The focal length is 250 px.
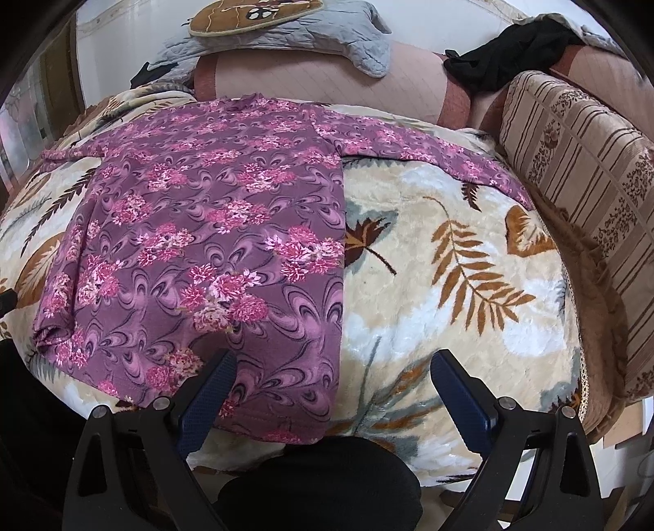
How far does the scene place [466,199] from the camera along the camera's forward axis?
0.308m

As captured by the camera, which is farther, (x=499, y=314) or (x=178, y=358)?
(x=499, y=314)

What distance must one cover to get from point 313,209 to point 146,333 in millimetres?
187

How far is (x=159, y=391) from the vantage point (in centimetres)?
13.5

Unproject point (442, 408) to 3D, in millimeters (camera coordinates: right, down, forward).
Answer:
(88, 103, 165)

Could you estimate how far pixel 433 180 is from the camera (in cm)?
30.6

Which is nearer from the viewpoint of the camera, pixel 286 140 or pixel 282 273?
pixel 282 273

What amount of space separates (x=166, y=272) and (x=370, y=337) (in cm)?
17.7

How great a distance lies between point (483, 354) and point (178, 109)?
2.137 feet

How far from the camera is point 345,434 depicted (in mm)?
175

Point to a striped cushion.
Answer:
[580, 163]

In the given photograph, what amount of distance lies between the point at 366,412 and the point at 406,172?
296 mm

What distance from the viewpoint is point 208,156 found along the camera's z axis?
28.3 centimetres

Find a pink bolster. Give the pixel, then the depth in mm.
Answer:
[327, 82], 489 mm

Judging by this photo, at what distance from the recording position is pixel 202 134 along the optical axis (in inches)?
12.67

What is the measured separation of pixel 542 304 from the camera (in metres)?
0.207

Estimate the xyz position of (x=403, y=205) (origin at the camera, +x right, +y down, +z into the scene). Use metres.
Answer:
(0.082, -0.083, 0.268)

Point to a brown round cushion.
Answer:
[254,16]

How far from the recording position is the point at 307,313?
0.593 ft

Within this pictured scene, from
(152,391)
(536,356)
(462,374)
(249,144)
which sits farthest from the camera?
(249,144)
